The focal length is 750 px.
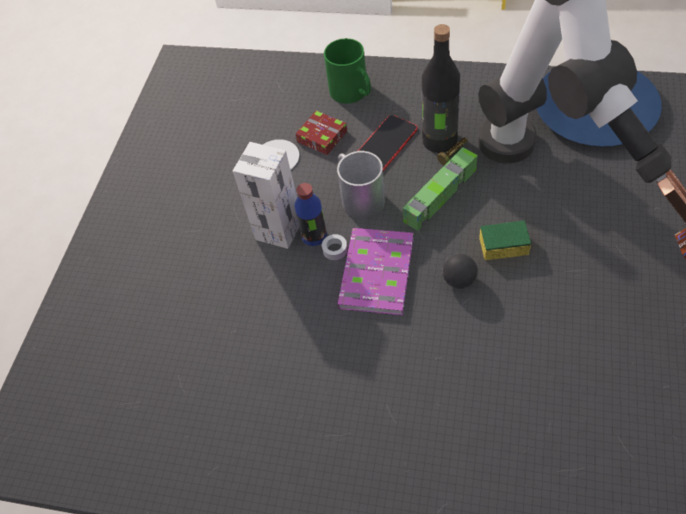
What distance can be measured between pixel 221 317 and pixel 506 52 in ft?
5.660

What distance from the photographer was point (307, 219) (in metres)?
1.440

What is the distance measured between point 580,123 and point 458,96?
1.009ft

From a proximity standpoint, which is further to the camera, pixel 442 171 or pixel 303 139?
pixel 303 139

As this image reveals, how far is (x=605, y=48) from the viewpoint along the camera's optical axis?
1154mm

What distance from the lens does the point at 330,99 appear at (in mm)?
1744

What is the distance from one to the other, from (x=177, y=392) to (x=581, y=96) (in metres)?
0.858

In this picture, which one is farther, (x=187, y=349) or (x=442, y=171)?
(x=442, y=171)

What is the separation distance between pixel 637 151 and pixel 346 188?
546 millimetres

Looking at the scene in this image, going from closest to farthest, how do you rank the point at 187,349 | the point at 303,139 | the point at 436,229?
the point at 187,349 < the point at 436,229 < the point at 303,139

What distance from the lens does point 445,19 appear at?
2.828 m

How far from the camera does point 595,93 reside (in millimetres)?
1148

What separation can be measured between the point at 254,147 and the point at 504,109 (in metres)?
0.491

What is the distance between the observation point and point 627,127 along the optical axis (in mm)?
1173

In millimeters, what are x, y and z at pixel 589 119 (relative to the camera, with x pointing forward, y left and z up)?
(1628, -538, 301)

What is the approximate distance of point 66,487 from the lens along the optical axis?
1.278 meters

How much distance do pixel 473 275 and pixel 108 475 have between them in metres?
0.737

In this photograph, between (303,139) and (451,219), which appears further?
(303,139)

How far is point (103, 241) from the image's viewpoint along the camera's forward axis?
5.156 ft

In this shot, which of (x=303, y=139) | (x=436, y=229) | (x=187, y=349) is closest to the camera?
(x=187, y=349)

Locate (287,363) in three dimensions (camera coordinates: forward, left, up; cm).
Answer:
(137.1, 10.2, -19.6)

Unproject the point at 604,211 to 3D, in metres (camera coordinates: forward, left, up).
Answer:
(1.493, -0.523, 0.091)

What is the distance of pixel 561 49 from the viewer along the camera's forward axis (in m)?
2.677
